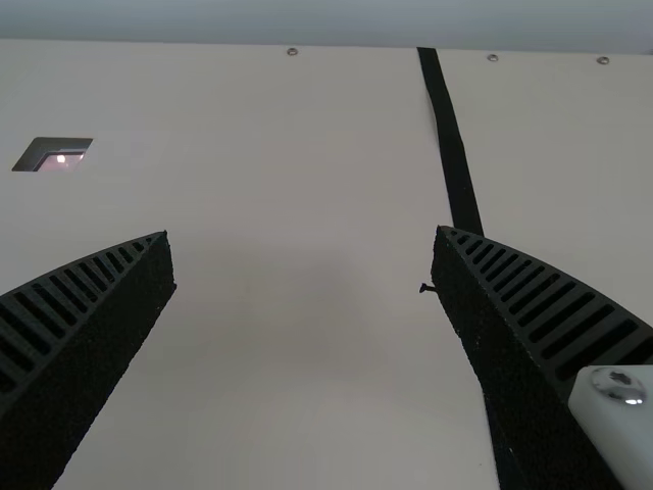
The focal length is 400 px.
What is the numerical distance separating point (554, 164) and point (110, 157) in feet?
1.432

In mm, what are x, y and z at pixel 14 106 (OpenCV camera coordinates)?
(-349, -154, 443)

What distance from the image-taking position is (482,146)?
0.403 m

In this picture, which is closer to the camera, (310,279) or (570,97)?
(310,279)

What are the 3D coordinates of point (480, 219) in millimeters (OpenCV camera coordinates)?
(132, -21, 346)

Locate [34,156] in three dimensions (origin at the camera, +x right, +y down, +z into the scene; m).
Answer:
(-0.293, -0.088, 0.397)

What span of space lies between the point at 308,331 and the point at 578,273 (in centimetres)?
21.7

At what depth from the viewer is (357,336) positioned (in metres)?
0.284

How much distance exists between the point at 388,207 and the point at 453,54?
279 millimetres

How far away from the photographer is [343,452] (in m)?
0.240

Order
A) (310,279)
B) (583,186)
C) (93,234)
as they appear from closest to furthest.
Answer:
(310,279) → (93,234) → (583,186)

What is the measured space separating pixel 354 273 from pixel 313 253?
37 mm

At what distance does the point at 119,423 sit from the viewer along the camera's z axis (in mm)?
250

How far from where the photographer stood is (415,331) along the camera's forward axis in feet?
0.938

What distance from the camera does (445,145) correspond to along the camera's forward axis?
403 millimetres

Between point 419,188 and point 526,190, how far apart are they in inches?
3.91

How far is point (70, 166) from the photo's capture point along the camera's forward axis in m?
0.387

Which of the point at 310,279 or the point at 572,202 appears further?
the point at 572,202

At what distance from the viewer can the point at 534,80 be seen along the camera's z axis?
475mm

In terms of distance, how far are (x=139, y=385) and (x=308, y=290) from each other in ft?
0.432

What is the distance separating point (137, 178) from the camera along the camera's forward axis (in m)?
0.377

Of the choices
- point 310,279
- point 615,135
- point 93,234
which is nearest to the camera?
point 310,279

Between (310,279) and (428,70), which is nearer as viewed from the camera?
(310,279)
